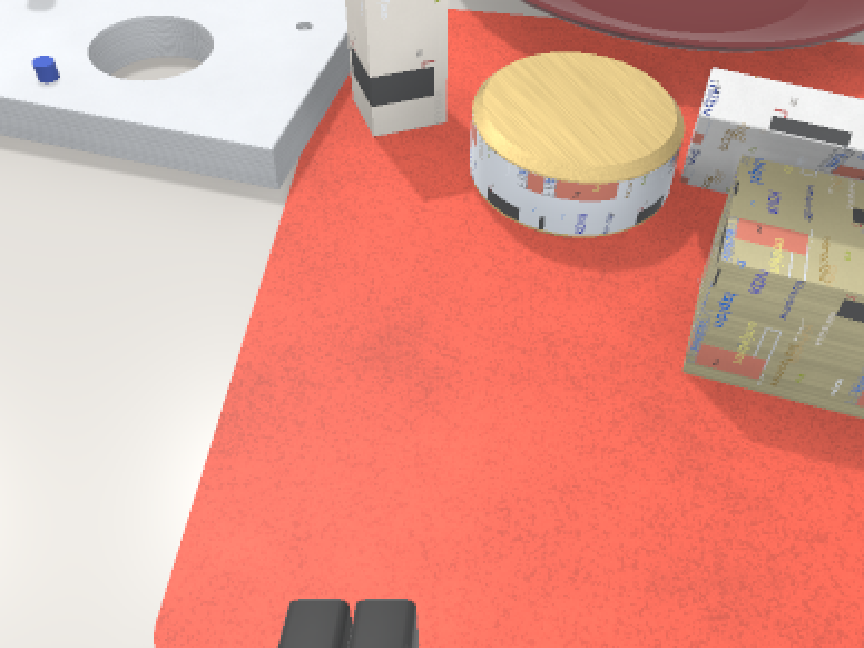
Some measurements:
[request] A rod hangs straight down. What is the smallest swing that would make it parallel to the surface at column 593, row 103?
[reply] 90°
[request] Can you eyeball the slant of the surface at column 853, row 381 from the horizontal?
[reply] 90°
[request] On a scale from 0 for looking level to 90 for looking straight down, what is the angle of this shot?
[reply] 47°
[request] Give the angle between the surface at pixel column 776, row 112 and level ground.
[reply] 43°
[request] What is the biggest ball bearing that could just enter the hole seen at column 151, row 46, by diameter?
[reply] 5.2cm
